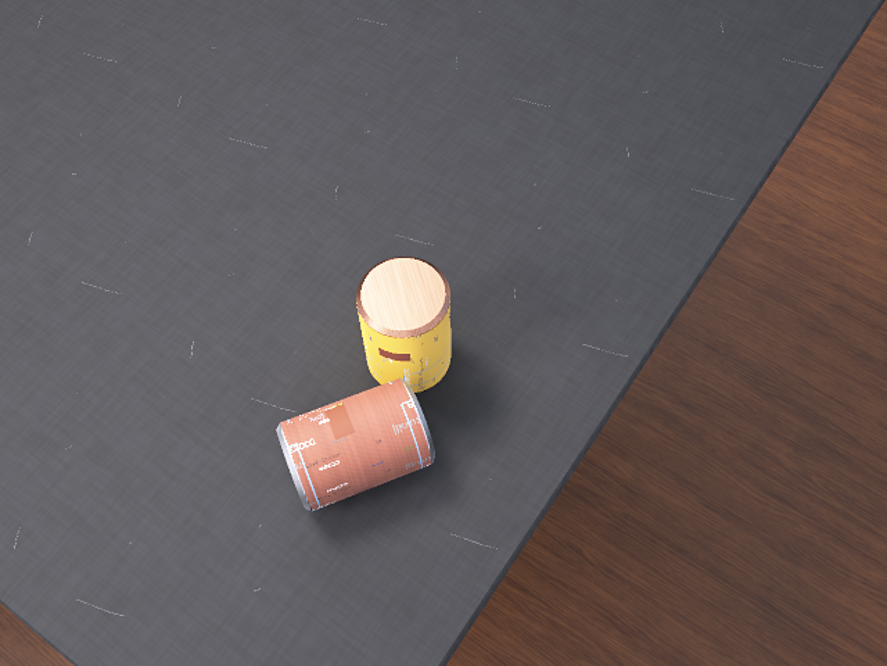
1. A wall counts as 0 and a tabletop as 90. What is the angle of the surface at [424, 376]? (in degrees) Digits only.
0
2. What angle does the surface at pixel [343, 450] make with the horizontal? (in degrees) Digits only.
24
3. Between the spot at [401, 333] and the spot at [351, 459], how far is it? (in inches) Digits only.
4.1
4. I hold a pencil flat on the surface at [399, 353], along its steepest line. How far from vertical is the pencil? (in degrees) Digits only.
0
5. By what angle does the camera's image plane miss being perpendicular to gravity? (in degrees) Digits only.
28
